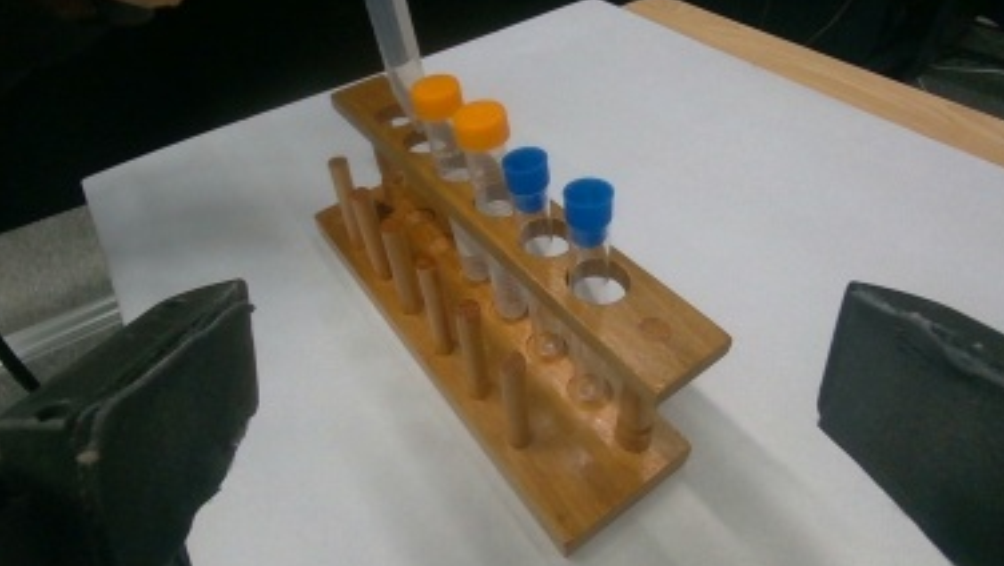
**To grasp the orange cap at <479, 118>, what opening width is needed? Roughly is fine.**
roughly 20 millimetres

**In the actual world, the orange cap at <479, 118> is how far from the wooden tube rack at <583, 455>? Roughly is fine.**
roughly 140 millimetres

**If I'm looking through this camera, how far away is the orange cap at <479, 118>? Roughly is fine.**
roughly 215 millimetres

